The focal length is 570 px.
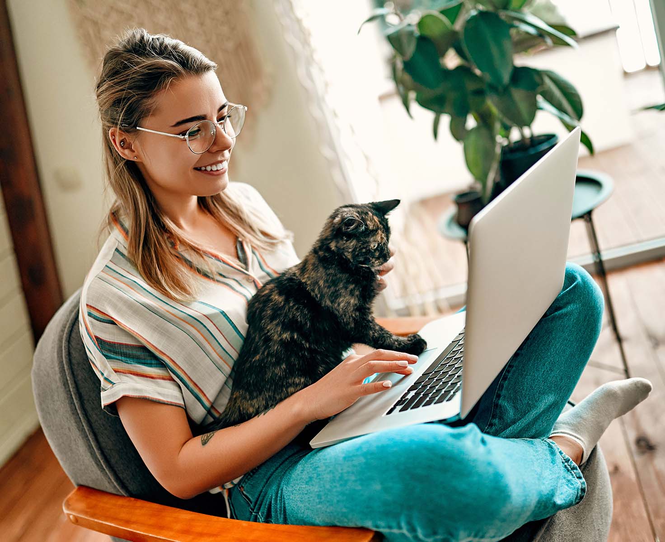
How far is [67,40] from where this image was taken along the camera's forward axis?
235cm

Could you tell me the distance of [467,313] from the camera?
2.66 ft

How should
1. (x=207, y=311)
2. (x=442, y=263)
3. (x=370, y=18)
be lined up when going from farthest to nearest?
(x=442, y=263)
(x=370, y=18)
(x=207, y=311)

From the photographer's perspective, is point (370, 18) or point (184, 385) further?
point (370, 18)

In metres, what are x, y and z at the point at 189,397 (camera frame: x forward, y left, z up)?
(1.17, 0.29, -0.26)

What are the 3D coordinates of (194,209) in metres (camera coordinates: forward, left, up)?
(1.40, 0.34, 0.15)

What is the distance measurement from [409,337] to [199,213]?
607mm

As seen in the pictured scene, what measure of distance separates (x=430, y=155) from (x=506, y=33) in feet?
4.56

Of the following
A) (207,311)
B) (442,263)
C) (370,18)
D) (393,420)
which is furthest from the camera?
(442,263)

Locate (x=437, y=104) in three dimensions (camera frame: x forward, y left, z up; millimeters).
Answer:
(1970, -361, 572)

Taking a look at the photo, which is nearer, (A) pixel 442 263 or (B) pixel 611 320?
(B) pixel 611 320

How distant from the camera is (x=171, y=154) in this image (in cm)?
118

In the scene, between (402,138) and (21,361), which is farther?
(402,138)

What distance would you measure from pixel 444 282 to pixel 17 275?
6.59 feet

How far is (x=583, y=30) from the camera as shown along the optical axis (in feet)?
8.76

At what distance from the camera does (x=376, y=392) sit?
1.04 m

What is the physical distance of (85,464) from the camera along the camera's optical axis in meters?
1.17

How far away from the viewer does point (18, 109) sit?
239 centimetres

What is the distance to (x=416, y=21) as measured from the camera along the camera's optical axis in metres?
1.89

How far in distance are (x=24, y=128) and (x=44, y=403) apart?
166 centimetres

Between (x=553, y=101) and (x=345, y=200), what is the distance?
0.95 m

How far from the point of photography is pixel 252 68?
2.37 metres

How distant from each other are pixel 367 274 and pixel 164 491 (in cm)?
64
